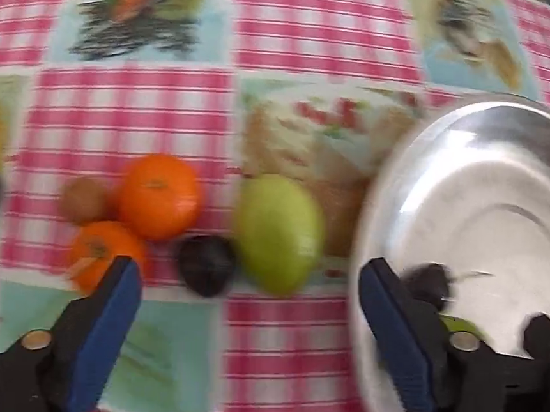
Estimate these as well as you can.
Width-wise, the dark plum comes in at 1.1 inches.
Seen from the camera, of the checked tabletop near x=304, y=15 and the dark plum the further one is the checked tabletop.
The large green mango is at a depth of 6.3 inches.
